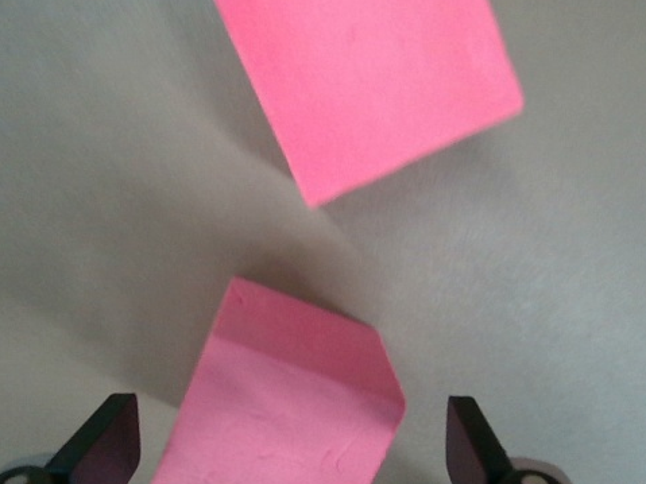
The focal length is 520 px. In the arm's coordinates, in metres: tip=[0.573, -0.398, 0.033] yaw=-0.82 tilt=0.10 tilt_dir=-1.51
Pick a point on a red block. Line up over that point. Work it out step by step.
Red block: at (282, 440)
Spot straight below the gripper: (292, 425)
Error right in the image ≈ -0.003 m
Error up in the image ≈ 0.006 m (measured parallel to the ground, though from here the point appears below the landing spot)
Image right, in the arm's axes = (cos(yaw), sin(yaw)) = (cos(-0.82), sin(-0.82)) = (0.682, -0.731)
Image up, in the arm's axes = (-sin(yaw), cos(yaw)) = (0.731, 0.682)
Move = error right · image right + error up · image up = -0.003 · (0.682, -0.731) + 0.006 · (0.731, 0.682) = (0.002, 0.006) m
Goal = tip + move = (0.573, -0.398) + (0.002, 0.006) = (0.575, -0.392) m
Distance to move = √(0.002² + 0.006²) = 0.006 m
Already lined up (within 0.02 m)? 0.006 < 0.02, so yes
